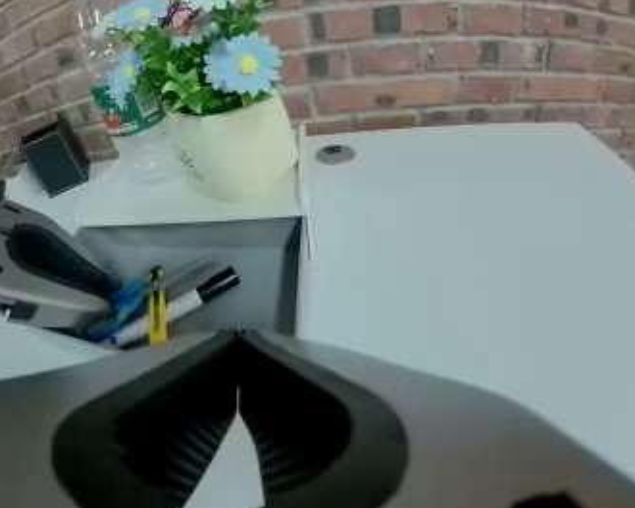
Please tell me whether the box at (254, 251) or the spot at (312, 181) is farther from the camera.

The spot at (312, 181)

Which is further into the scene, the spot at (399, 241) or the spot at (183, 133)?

The spot at (399, 241)

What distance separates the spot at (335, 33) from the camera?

36.0 cm

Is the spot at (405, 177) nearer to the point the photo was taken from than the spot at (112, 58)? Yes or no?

No

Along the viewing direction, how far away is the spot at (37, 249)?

16.1 cm

